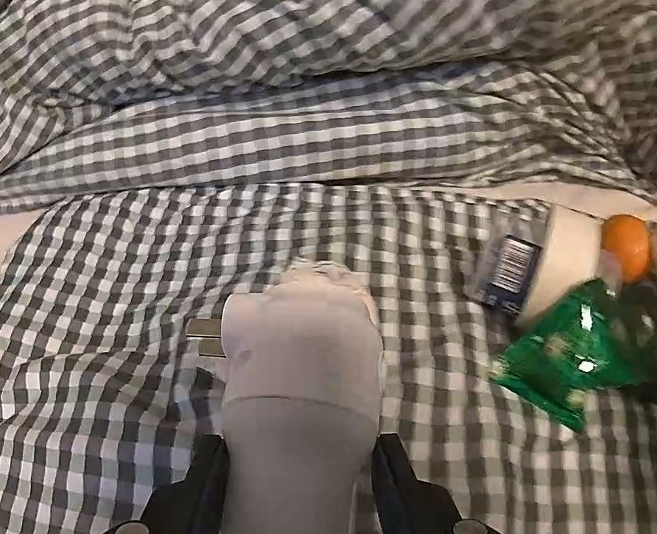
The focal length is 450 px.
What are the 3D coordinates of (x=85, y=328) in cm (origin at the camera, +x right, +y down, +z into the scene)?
(-16.3, 3.8, 27.2)

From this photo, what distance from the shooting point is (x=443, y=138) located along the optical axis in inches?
14.63

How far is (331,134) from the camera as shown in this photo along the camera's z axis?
0.358m

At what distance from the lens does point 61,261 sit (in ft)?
1.006

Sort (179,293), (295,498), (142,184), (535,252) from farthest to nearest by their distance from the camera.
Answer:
1. (142,184)
2. (179,293)
3. (535,252)
4. (295,498)

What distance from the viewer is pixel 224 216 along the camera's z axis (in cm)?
35.7

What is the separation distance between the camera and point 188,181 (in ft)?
1.213

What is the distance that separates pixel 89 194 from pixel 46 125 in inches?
3.17

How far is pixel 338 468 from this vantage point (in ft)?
0.343

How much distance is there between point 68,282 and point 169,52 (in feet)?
0.628

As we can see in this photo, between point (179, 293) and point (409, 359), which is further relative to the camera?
point (179, 293)

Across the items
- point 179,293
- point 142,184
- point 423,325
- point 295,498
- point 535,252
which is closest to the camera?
point 295,498

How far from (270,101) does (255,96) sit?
0.044ft

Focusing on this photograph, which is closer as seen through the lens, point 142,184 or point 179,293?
point 179,293

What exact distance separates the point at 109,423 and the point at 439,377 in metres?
0.184

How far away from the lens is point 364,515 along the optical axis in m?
0.182

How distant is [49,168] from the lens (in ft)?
1.152

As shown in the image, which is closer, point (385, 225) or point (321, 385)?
point (321, 385)

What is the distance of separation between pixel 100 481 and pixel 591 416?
0.913ft

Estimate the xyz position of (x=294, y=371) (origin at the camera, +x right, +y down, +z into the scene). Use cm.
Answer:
(-0.9, 2.6, 11.1)

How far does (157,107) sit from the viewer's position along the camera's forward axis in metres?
0.364

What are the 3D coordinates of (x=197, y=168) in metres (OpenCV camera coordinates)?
(-0.108, -0.084, 0.363)

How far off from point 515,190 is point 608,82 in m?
0.155
